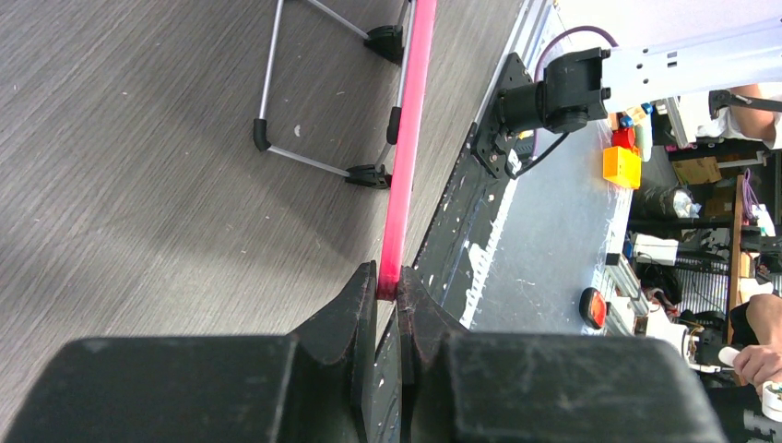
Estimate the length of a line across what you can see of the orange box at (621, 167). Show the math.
True span ≈ 8.6 cm
Opposite edges: (621, 186), (622, 147)
Span in the image = √((622 − 621)² + (186 − 147)²) = 39 px
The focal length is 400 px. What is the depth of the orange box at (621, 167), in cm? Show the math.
Depth = focal length × true span / span in the image = 400 × 8.6 / 39 = 88.2 cm
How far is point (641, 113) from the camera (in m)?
0.868
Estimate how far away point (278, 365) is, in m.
0.037
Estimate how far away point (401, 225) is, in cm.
12.8
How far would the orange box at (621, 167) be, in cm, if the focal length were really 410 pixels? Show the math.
Depth = focal length × true span / span in the image = 410 × 8.6 / 39 = 90.4 cm
